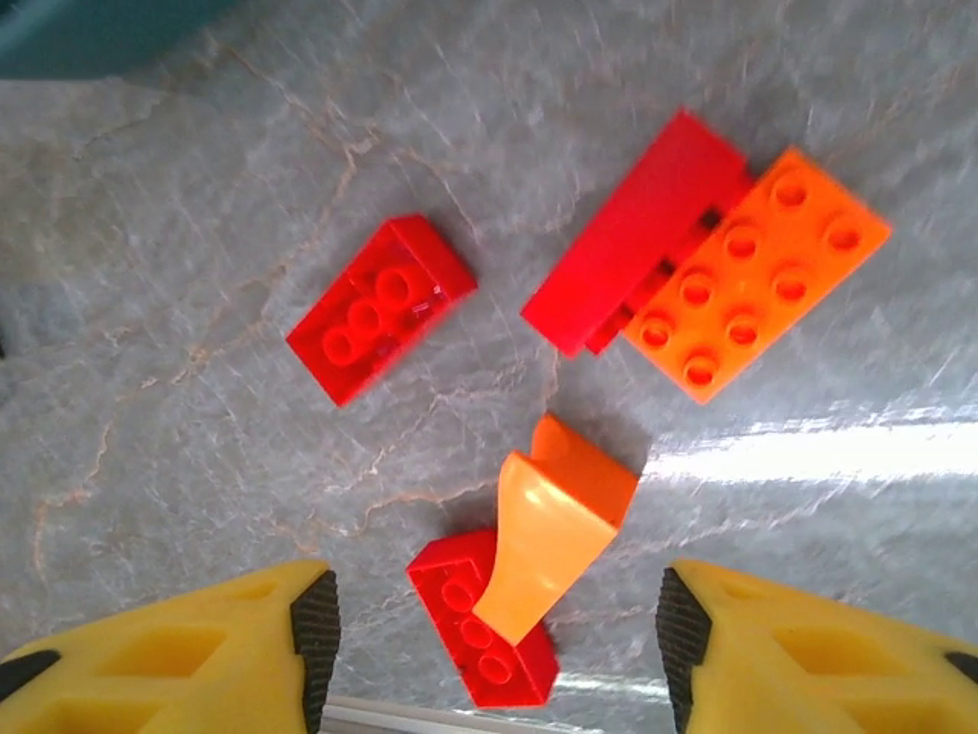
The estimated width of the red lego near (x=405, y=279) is 0.032 m.
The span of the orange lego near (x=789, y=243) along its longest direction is 0.062 m.
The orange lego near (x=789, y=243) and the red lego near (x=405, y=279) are 0.106 m apart.
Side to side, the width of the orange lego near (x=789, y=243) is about 0.030 m.
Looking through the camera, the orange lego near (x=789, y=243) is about 0.147 m away.
